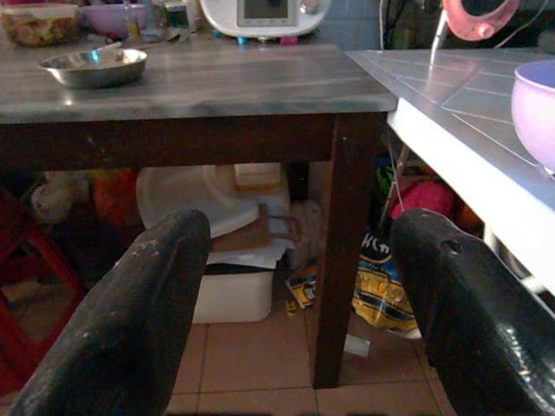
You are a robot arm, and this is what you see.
Q: distance between the surface at (452, 178) and the surface at (454, 292)? I need it in m. Leave out the unit.

0.271

distance from camera to the surface at (214, 342)? I need it in m. Leave out the unit.

0.914

Out of the surface at (468, 192) and the surface at (454, 292), which is closer in?

surface at (454, 292)

Order the surface at (452, 178) and the surface at (111, 227) by distance to the camera: which is closest?

surface at (452, 178)

